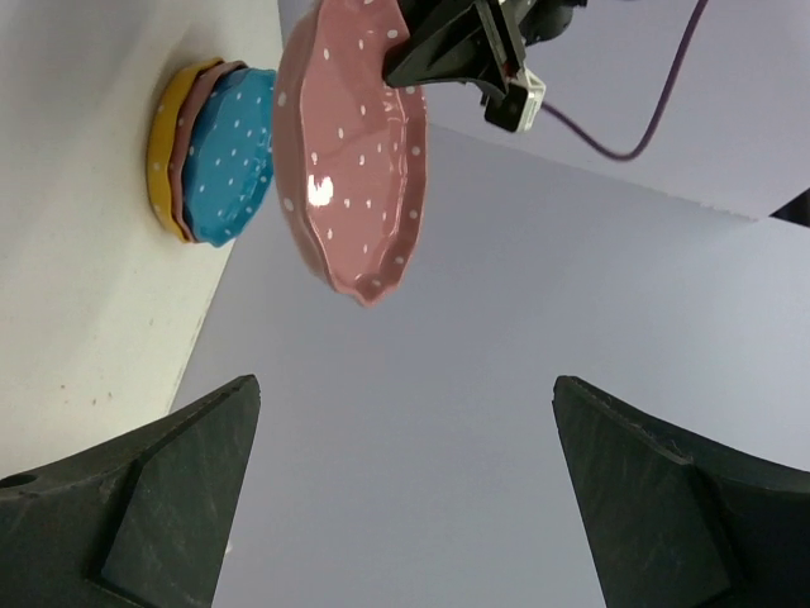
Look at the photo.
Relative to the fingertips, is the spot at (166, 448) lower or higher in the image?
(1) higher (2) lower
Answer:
2
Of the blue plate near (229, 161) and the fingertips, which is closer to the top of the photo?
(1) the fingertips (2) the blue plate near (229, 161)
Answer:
2
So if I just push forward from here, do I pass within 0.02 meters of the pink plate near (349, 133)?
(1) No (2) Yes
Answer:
1
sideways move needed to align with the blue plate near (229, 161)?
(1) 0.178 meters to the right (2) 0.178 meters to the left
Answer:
2
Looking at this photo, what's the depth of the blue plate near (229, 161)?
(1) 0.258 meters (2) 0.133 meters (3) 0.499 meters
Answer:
3
